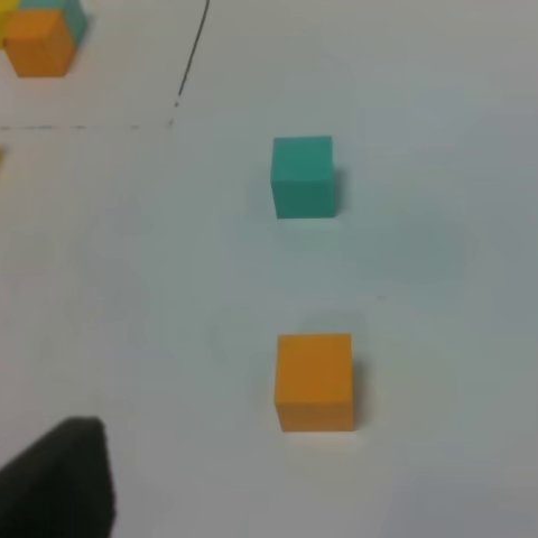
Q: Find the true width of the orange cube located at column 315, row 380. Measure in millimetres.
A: 41 mm
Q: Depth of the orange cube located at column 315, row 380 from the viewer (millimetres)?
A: 349 mm
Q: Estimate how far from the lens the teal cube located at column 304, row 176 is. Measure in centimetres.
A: 44.1 cm
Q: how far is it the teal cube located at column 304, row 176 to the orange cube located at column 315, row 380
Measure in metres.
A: 0.151 m
